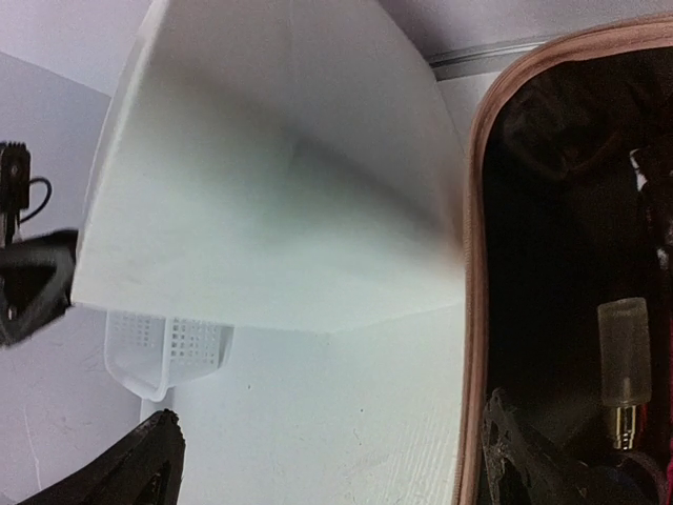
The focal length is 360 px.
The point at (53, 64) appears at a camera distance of 17.3 in.
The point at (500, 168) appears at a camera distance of 8.0 in.
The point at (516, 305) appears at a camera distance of 7.3 in.
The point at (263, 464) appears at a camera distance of 15.3 in.
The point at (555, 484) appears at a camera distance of 2.1 in.
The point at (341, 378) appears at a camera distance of 13.7 in.
